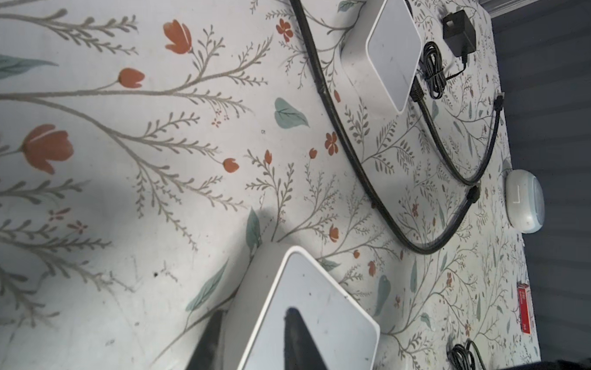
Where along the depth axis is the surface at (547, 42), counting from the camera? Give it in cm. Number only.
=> 63.5
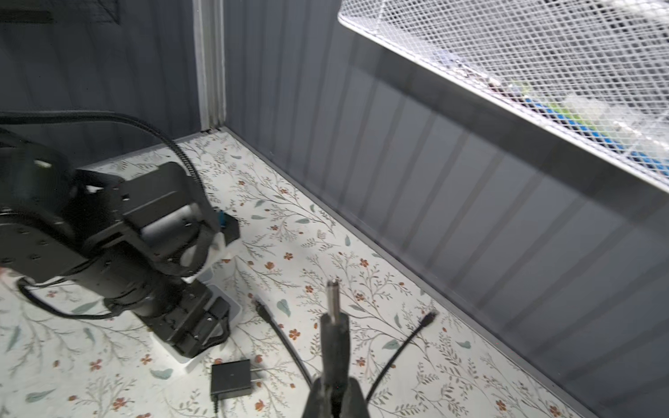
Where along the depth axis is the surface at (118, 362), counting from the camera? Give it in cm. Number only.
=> 37.2
